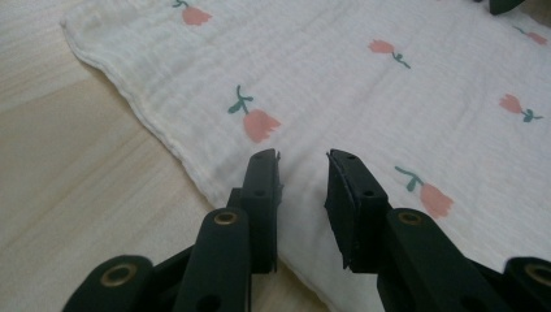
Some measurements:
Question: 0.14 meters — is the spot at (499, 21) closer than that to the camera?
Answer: no

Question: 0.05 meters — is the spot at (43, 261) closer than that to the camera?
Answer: no

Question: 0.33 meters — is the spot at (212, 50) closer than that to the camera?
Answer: yes

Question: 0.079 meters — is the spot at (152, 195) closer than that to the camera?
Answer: no

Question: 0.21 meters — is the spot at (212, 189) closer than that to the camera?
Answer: yes

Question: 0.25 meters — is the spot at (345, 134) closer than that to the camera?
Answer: yes

